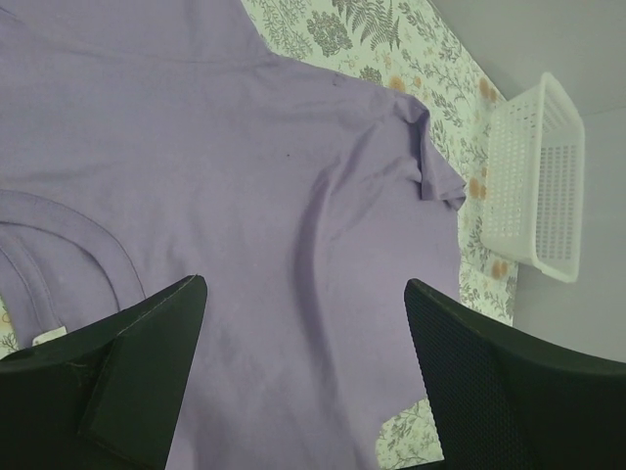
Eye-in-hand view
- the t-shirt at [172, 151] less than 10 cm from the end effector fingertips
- no
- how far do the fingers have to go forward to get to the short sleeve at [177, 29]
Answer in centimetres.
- Looks like 27.0 cm.
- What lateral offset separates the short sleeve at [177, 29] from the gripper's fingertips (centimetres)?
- Roughly 11.2 cm left for the short sleeve at [177, 29].
